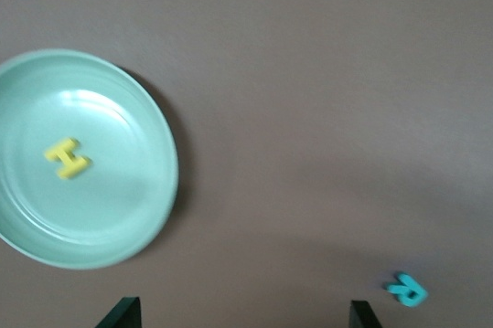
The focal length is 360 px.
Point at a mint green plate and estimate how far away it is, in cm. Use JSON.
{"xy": [89, 220], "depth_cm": 34.9}
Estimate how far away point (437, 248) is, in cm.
36.1
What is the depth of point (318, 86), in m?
0.332
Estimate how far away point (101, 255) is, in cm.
34.2
